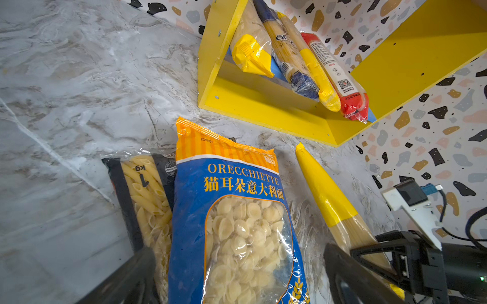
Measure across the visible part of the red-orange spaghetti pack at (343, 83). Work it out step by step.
Actual size ≈ 22.3 cm
Edges: (324, 45), (364, 122)
Apparent size = √((364 - 324)² + (122 - 45)²) = 87 px
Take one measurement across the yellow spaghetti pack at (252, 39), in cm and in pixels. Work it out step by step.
Actual size ≈ 6.1 cm
Edges: (231, 41), (270, 38)
Apparent size = √((270 - 231)² + (41 - 38)²) = 39 px
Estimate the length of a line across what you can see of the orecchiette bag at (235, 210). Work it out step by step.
Actual size ≈ 15.0 cm
Edges: (173, 210), (289, 210)
Apparent size = 289 - 173 = 116 px
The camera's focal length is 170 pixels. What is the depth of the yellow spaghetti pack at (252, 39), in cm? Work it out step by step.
Distance = focal length · actual size / apparent size = 170 · 6.1 / 39 = 26.6 cm
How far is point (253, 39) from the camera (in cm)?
25.0
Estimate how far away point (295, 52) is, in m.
0.330
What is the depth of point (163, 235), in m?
0.201
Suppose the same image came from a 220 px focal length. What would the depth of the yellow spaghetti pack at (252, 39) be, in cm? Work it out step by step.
Distance = focal length · actual size / apparent size = 220 · 6.1 / 39 = 34.4 cm
